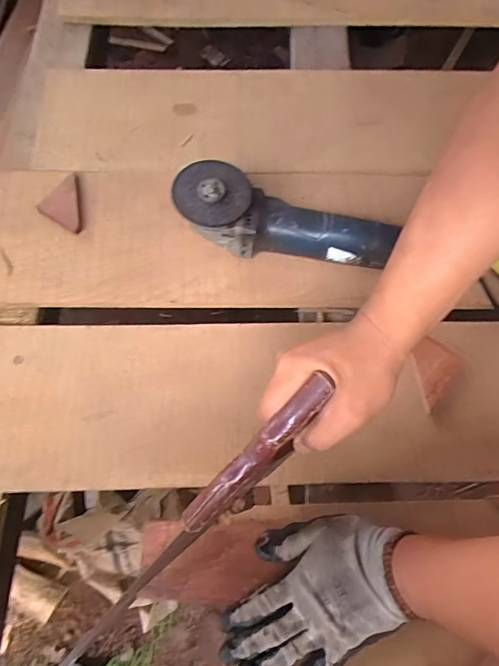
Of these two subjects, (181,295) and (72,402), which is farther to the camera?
(181,295)

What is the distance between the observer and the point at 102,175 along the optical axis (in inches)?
23.20

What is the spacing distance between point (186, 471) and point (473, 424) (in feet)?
1.01

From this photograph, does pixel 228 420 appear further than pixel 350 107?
No

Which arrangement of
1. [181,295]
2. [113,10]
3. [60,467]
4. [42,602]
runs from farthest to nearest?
[42,602], [113,10], [181,295], [60,467]

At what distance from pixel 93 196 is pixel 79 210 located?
3.2 centimetres

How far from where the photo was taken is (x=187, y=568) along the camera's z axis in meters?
0.41

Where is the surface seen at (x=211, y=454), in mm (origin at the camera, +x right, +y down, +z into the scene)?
(-40, 128, 466)

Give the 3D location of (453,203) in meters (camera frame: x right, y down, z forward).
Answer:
(0.142, -0.089, 0.306)

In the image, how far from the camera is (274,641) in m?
0.38

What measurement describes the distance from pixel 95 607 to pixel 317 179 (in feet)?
3.46

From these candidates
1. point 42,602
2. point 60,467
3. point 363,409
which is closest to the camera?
point 363,409

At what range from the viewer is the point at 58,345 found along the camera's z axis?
0.50 meters

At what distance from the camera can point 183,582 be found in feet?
1.32

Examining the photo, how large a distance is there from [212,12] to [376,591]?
822 millimetres

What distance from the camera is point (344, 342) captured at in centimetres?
32.0

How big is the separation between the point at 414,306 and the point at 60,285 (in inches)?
15.91

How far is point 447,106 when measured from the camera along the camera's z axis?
613 mm

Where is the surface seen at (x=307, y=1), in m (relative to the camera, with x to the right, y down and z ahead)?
(0.098, -0.558, 0.742)

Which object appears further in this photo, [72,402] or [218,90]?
[218,90]

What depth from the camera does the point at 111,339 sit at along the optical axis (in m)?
0.50

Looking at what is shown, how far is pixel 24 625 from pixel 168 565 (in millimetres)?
840

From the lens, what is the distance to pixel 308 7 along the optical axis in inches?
29.03
